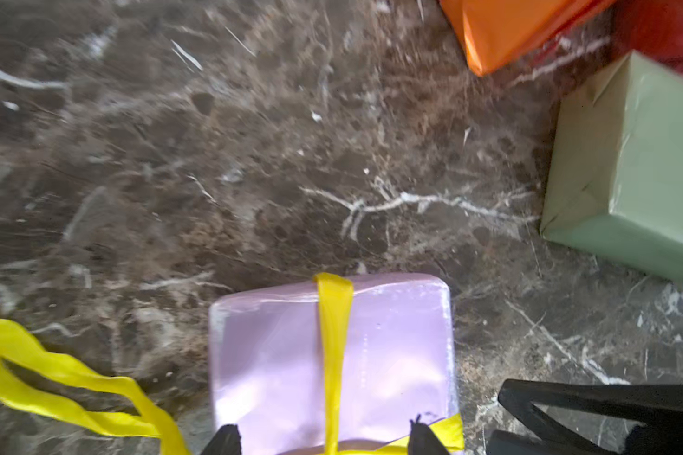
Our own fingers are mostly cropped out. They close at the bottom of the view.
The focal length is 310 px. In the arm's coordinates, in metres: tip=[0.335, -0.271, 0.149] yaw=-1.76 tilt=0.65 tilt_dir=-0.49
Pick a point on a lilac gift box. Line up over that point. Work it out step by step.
Lilac gift box: at (266, 356)
Spot straight below the gripper: (296, 395)
Gap right in the picture ≈ -0.015 m
Gap up in the picture ≈ 0.019 m
Picture right, in the arm's axes = (cos(yaw), sin(yaw)) = (cos(-1.76), sin(-1.76)) = (-0.188, -0.982)
Picture up, in the arm's axes = (-sin(yaw), cos(yaw)) = (0.982, -0.188)
Move = gap right · picture right + gap up · picture up = -0.015 · (-0.188, -0.982) + 0.019 · (0.982, -0.188) = (0.021, 0.011) m
Goal = tip + move = (0.335, -0.271) + (0.021, 0.011) = (0.356, -0.260) m
Distance to move = √(0.021² + 0.011²) = 0.024 m
Lined up already (within 0.02 m)? 0.024 ≥ 0.02, so no
